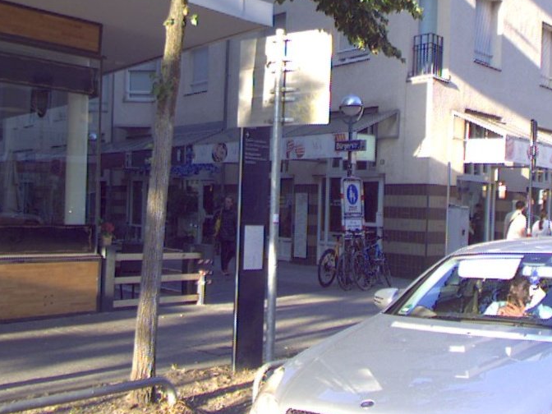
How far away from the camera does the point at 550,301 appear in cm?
575

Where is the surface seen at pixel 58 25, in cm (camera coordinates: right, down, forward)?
(-269, -214, 991)

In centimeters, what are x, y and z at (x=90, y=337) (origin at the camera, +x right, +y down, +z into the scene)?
(-202, 136, 877)

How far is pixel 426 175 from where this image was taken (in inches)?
692

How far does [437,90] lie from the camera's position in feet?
57.5

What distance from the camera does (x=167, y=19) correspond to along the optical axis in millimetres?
6226

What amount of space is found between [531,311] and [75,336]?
204 inches

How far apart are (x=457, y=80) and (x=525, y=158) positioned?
2.20 meters

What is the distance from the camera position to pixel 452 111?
18.1 m

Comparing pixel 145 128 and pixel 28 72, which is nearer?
pixel 28 72

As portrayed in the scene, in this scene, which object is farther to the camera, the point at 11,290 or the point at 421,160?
the point at 421,160

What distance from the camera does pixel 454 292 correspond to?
222 inches

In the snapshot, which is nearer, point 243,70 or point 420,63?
point 243,70

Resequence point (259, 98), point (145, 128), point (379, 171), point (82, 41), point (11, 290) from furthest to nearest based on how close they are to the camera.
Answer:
1. point (145, 128)
2. point (379, 171)
3. point (82, 41)
4. point (11, 290)
5. point (259, 98)

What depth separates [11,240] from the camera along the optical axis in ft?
31.0

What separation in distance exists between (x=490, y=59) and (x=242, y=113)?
46.9 feet

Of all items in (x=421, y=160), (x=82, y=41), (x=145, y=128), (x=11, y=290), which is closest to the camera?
(x=11, y=290)

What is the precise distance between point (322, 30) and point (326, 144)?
11.5 metres

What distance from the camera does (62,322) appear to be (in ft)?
31.3

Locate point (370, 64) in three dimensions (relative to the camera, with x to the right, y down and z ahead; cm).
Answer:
(216, -319, 1909)

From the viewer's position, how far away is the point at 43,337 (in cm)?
868

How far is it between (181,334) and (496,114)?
13.0 metres

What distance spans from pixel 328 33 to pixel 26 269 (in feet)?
16.2
